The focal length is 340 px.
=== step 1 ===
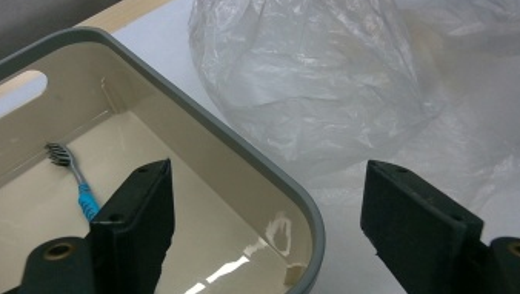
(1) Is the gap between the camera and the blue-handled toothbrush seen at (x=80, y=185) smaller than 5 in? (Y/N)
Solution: N
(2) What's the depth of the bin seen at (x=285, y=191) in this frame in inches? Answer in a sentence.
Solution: It's roughly 7 in from the lens.
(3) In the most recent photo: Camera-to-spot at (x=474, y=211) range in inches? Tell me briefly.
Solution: 10 in or so.
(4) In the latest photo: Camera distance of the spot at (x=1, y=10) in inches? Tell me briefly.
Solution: Maybe 71 in.
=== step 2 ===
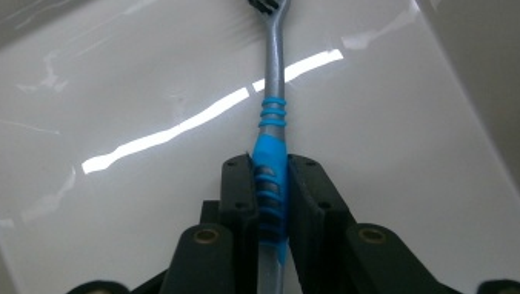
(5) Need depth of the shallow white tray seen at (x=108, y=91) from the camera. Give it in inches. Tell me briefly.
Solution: 5 in or so.
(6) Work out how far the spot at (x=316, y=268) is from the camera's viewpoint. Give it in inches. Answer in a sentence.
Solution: That's 3 in.
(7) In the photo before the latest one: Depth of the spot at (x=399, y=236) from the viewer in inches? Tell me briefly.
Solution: About 3 in.
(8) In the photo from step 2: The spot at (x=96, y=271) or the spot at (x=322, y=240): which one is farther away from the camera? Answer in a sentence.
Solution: The spot at (x=96, y=271) is farther.
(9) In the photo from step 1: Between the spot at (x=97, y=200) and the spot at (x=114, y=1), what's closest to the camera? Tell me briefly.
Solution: the spot at (x=97, y=200)
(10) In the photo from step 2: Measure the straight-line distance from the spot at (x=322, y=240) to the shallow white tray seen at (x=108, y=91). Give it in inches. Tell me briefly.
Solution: roughly 4 in
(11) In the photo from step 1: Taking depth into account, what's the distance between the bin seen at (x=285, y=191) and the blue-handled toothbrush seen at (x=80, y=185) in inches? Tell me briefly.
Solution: Estimated: 7 in.
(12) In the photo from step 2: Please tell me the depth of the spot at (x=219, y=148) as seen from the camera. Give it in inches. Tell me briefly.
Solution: About 5 in.
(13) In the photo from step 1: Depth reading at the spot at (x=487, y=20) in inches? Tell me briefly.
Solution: Looks like 14 in.
